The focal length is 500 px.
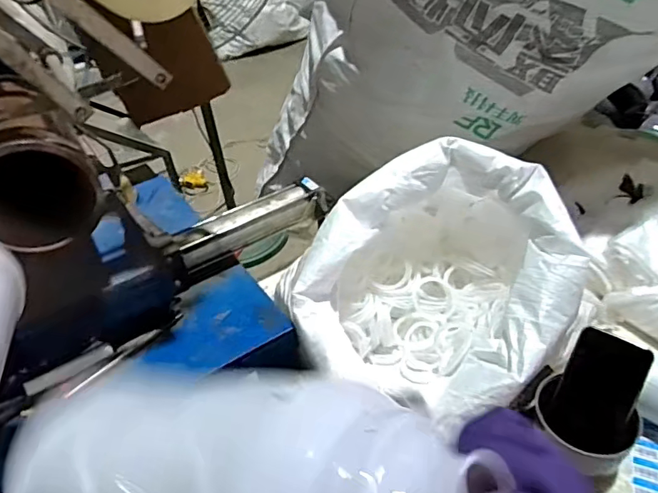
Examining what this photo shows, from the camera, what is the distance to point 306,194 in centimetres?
86.1

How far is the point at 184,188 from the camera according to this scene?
2.266m

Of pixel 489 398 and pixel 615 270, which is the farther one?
pixel 615 270

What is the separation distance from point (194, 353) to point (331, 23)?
2.211ft

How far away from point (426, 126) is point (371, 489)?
799mm

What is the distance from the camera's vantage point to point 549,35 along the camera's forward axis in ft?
2.516

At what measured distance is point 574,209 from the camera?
2.918ft

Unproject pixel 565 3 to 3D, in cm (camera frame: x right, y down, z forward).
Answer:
(33.2, -34.1, 70.6)

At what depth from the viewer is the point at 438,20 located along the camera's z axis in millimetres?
810

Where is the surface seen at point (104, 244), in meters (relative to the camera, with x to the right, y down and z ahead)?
(-0.327, -0.003, 0.733)

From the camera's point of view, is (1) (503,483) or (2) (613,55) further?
(2) (613,55)

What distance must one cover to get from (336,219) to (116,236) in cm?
34.5

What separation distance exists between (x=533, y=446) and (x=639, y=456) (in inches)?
17.69

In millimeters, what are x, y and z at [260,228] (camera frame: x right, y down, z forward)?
(-115, -31, 842)

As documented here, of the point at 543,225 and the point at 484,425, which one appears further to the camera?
the point at 543,225

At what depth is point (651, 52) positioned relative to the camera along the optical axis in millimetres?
804

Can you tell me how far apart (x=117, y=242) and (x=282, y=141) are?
552mm

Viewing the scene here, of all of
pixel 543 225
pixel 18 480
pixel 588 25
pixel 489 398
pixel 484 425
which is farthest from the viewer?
pixel 588 25

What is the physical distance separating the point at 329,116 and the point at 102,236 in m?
0.504

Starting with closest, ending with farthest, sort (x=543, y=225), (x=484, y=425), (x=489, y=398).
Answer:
(x=484, y=425), (x=489, y=398), (x=543, y=225)

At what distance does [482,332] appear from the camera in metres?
0.676

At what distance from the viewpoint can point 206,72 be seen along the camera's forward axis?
65.9cm

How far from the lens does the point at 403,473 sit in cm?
22.5
